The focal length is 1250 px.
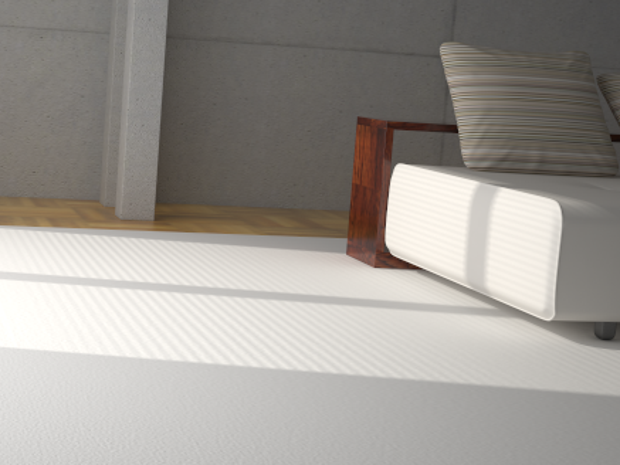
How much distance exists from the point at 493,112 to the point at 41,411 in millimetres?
3333

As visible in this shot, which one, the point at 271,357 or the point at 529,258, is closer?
the point at 271,357

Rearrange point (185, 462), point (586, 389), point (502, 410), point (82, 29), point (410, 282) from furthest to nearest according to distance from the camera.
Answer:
point (82, 29), point (410, 282), point (586, 389), point (502, 410), point (185, 462)

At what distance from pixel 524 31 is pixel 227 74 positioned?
213 cm

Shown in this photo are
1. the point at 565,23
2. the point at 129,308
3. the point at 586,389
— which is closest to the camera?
the point at 586,389

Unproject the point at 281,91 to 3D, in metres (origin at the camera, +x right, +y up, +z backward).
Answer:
(-0.19, 0.94, -8.39)

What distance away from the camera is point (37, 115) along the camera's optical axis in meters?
7.90

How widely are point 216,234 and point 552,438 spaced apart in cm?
369

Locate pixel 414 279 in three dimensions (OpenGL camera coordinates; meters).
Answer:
(0.48, -0.22, -5.92)

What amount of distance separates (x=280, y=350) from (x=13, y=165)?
13.8ft

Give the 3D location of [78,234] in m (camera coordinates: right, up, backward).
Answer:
(-1.21, -0.01, -6.47)

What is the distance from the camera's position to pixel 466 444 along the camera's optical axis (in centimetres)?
332

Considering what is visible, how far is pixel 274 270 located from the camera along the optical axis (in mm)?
5858

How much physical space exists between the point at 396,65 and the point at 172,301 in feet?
13.6

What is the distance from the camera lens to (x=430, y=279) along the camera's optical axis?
5958 millimetres

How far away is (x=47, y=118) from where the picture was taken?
792cm

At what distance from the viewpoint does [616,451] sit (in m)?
3.39

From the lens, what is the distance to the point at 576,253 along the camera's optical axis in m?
4.68

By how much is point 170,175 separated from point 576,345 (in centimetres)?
405

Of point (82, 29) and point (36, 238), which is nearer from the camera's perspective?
point (36, 238)

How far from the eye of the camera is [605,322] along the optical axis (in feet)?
15.9

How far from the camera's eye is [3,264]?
17.6ft

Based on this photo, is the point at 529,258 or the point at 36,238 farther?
the point at 36,238
